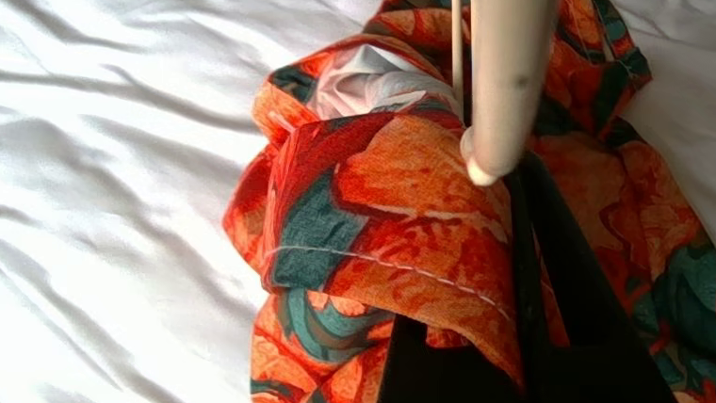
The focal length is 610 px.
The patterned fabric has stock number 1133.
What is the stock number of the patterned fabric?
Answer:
The patterned fabric's stock number is 1133.
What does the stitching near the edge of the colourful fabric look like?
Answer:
It is a pale line of stitches running along near the fabric's edge.
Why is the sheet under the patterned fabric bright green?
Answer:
The sheet isn't green; it is white.
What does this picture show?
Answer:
A gripper with black jaws and a pale rod-like part is at a crumpled orange, red and teal patterned cloth lying on a wrinkled white sheet.
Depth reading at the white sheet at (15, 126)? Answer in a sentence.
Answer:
I'd say 16.7 inches.
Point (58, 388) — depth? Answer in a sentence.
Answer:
The camera is 14.1 inches from point (58, 388).
